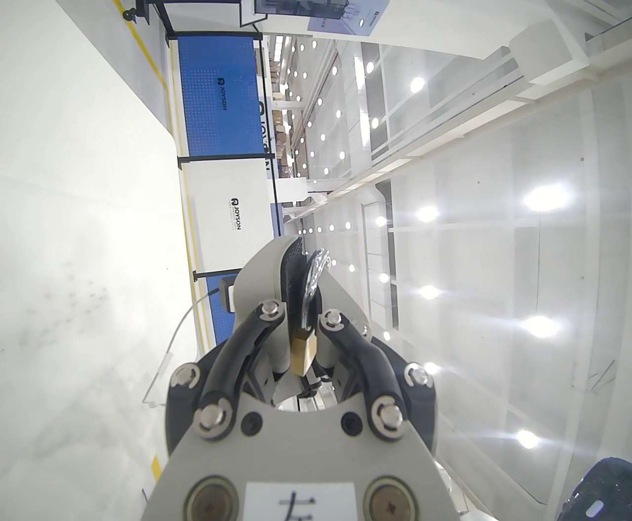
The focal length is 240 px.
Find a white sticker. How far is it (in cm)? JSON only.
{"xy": [301, 500], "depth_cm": 4.6}
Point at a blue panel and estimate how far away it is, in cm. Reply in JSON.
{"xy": [218, 93], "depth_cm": 268.0}
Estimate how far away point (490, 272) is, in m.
3.289
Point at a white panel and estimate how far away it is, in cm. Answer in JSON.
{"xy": [232, 217], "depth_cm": 290.3}
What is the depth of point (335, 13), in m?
2.159
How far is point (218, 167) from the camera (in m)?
2.812
